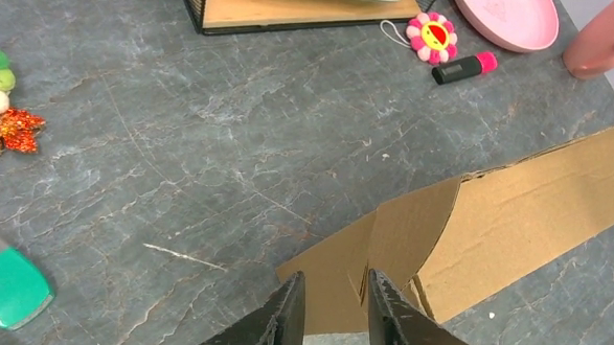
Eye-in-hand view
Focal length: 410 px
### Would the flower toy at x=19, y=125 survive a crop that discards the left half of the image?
no

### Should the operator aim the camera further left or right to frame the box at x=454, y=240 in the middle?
right

